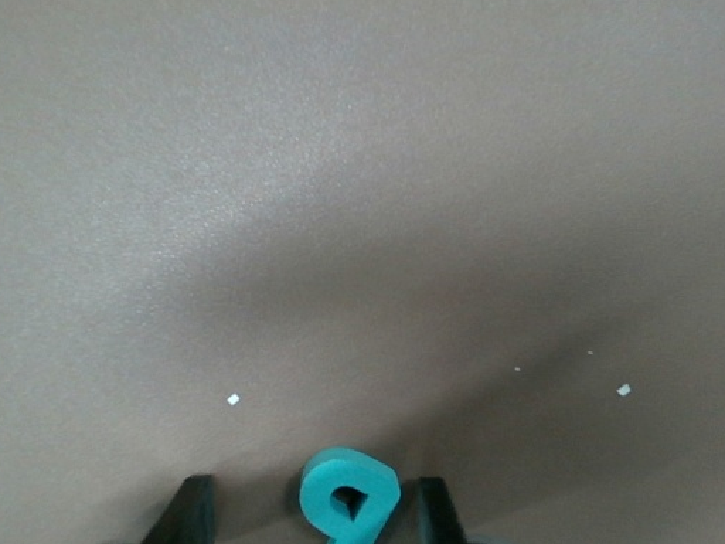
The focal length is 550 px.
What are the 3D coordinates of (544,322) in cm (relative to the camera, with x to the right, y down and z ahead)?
(5.0, 1.4, 15.0)

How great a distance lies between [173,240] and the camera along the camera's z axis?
5.64 inches

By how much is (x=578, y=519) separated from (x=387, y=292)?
0.280 feet

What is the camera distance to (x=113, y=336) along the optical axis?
14.4cm

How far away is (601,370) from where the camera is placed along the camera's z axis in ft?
0.50

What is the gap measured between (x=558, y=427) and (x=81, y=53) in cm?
16.1

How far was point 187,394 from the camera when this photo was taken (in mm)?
146

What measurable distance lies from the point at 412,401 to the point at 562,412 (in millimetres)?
42

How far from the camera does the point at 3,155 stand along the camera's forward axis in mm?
139

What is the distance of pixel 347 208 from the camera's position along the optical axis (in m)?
0.14

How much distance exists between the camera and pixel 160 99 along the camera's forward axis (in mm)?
141

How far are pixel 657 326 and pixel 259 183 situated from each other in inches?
4.53

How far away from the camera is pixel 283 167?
0.472 ft

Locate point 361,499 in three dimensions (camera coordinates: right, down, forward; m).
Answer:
(0.000, 0.062, 0.146)

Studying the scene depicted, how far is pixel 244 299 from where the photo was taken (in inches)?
5.71

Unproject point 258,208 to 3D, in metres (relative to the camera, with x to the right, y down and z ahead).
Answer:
(-0.027, -0.016, 0.144)

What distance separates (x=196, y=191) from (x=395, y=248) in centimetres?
5.4

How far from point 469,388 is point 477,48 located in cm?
9.0
